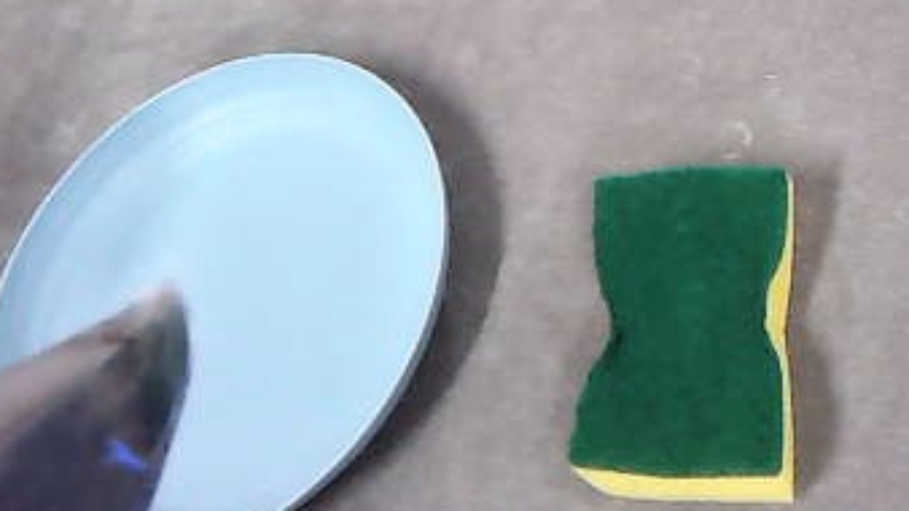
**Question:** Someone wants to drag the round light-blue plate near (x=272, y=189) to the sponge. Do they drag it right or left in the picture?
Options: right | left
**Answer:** right

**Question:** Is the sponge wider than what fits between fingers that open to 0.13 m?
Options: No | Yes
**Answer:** No

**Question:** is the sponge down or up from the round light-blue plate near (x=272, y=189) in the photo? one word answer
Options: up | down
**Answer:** down

